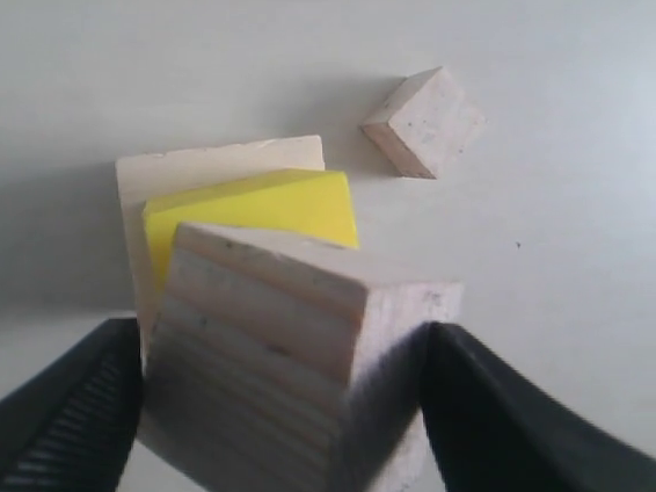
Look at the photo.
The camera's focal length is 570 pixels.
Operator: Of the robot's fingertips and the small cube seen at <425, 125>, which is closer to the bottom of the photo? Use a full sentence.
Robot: The robot's fingertips are closer to the bottom edge than the small cube seen at <425, 125>.
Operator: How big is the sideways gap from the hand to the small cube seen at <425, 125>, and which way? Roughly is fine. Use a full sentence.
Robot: The off-center distance of the small cube seen at <425, 125> from the gripper centerline is 7 centimeters right.
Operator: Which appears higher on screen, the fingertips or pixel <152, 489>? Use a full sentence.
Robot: The fingertips are higher in the photo.
